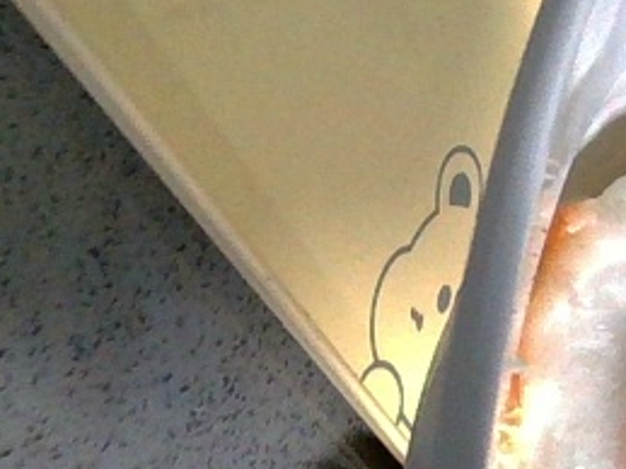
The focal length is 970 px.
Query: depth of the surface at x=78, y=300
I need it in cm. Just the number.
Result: 19.1
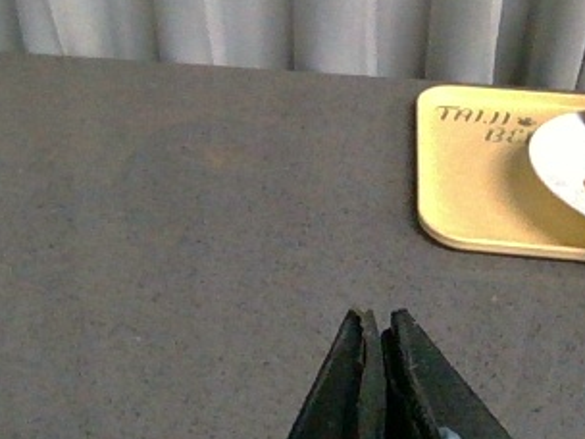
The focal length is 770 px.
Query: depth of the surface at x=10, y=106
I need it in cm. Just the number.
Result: 68.5
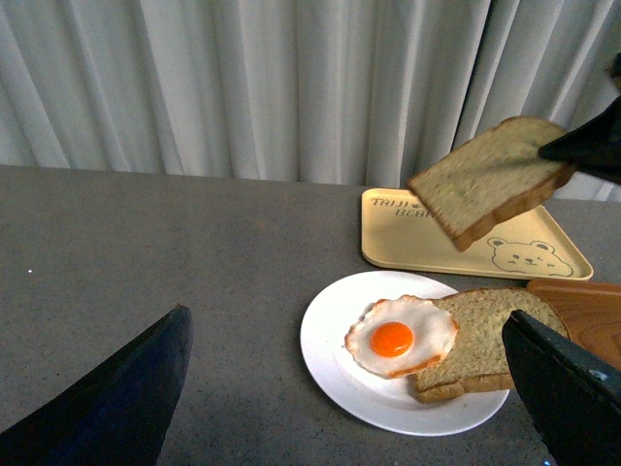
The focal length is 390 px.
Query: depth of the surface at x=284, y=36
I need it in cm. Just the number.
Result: 62.1
